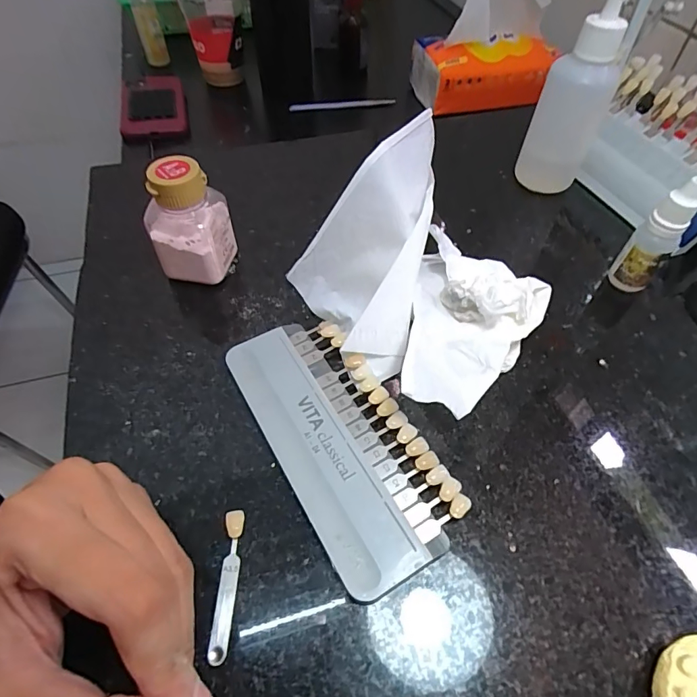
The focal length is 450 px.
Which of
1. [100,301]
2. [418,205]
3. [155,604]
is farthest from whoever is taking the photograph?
[100,301]

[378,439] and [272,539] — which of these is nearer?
[272,539]

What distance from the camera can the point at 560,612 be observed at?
186 mm

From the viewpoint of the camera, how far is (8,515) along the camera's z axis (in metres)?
0.131

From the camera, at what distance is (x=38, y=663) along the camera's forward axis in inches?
5.24

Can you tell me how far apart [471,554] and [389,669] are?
0.187 ft

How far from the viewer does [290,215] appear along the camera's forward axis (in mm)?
338

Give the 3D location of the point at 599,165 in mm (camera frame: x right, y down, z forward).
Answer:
(203, -148, 362)

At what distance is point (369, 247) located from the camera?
0.263 m

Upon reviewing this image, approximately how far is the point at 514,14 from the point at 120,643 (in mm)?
689

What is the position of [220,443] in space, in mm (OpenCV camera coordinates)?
(-66, 49, 229)

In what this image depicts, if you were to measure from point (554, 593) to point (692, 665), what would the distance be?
0.048m

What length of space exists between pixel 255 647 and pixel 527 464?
0.486 feet

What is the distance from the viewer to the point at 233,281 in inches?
11.84

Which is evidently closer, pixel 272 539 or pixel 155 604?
pixel 155 604

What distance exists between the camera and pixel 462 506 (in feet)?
0.671

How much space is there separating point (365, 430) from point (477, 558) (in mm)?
77

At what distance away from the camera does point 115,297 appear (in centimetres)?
29.2

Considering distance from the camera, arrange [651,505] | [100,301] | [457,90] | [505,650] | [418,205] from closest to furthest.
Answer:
[505,650], [651,505], [418,205], [100,301], [457,90]

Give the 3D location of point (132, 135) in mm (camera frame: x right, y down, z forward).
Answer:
(-267, -264, 554)

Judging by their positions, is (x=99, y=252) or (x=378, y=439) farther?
(x=99, y=252)

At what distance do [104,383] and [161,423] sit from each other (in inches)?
1.78

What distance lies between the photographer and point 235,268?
0.311m
